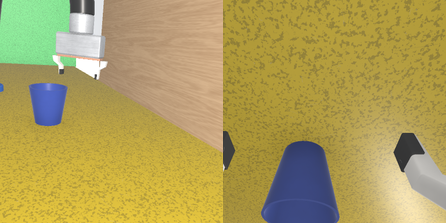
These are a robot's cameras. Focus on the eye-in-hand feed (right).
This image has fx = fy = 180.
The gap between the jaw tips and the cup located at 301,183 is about 9.9 cm.
